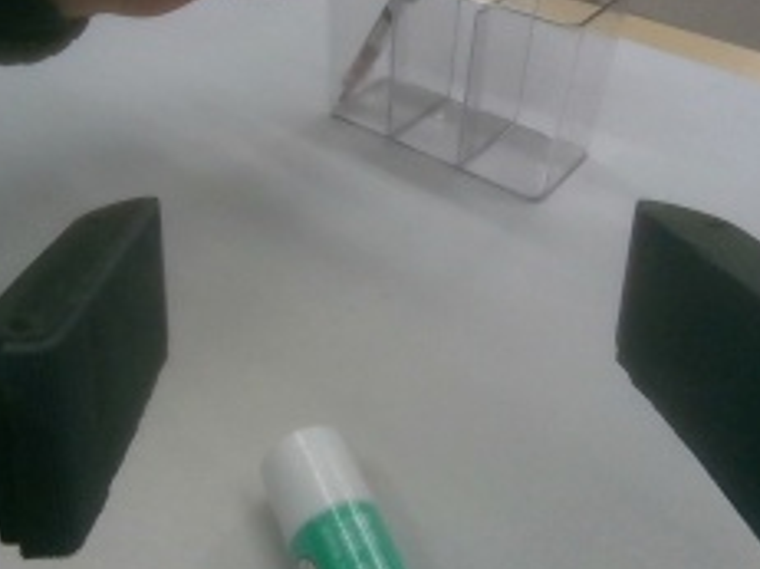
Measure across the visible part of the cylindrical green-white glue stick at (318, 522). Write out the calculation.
Actual size: about 2.4 cm
Endpoints: (285, 536), (374, 501)
Size in the image = sqrt((374 - 285)^2 + (536 - 501)^2) = 96 px
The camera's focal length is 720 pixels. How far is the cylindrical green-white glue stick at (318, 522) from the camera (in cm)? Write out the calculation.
Distance = focal length * actual size / size in the image = 720 * 2.4 / 96 = 18.0 cm
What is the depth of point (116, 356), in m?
0.079
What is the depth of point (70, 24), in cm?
26.2
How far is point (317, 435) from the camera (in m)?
0.201
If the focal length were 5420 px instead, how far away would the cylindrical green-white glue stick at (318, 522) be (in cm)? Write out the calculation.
Distance = focal length * actual size / size in the image = 5420 * 2.4 / 96 = 135.5 cm
